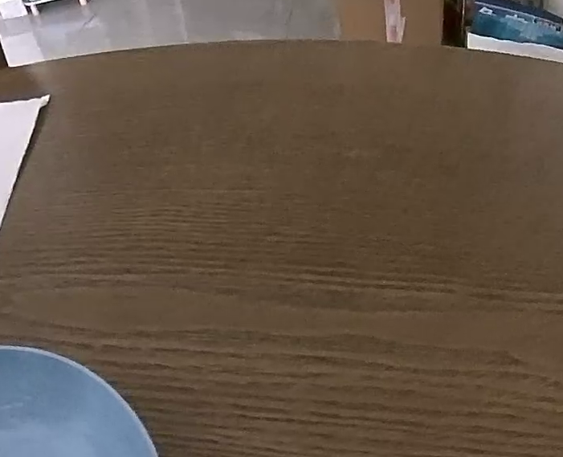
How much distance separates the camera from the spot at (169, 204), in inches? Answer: About 10.6 inches.
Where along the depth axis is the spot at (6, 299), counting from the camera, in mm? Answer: Estimated at 238 millimeters.
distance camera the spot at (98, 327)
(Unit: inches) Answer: It's 8.8 inches away.
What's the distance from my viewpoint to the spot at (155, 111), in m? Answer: It's 0.327 meters away.
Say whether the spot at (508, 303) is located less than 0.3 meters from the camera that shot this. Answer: yes
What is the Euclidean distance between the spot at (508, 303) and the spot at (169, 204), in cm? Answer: I'd say 15.3 centimeters.
